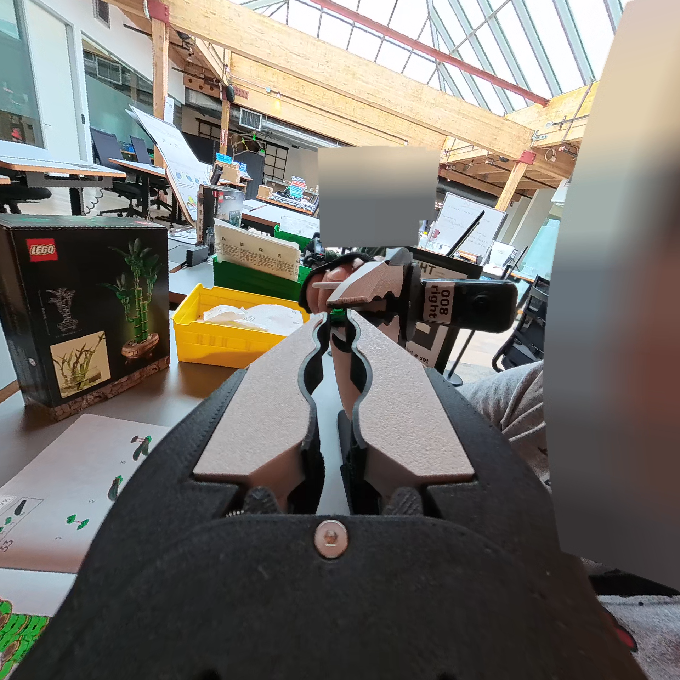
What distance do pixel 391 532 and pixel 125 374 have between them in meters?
0.558

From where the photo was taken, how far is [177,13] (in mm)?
4562

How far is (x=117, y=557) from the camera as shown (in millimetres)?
52

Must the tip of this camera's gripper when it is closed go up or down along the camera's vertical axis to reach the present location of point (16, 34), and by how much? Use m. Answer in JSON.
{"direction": "up", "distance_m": 4.119}

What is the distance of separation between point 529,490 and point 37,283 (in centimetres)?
47.6

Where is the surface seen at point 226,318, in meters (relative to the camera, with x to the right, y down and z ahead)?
(-0.255, -0.048, 0.642)

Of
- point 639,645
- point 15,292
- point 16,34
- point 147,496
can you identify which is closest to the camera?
point 147,496

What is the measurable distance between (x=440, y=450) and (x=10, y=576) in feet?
1.356

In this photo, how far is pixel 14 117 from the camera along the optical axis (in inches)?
160.13

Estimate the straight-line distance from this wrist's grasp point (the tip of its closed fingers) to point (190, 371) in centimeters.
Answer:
51.8

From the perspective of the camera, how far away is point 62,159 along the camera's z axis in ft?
7.645

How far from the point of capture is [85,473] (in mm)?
351

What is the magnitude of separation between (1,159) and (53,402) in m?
2.259

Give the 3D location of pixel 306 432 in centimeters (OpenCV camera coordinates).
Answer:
(-0.9, 2.4, 7.4)

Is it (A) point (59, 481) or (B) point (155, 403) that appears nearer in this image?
(A) point (59, 481)

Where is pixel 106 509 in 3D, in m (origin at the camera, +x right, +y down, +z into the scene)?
(-0.263, 0.191, 0.322)

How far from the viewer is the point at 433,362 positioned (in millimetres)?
697

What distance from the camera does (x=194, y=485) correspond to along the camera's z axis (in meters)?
0.062

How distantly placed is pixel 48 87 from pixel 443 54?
6400 mm

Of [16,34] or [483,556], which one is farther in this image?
[16,34]

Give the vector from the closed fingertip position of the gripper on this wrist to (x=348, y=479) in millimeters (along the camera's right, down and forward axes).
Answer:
(14, 226, 279)

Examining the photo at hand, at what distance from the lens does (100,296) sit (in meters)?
0.392

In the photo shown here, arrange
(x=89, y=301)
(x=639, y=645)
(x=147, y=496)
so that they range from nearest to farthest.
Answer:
(x=147, y=496)
(x=639, y=645)
(x=89, y=301)

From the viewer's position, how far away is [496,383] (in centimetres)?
40.8

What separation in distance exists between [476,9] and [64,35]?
6777 millimetres

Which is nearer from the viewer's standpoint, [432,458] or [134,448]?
[432,458]

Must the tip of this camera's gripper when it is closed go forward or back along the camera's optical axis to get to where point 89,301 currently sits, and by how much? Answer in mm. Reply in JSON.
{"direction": "forward", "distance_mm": 229}
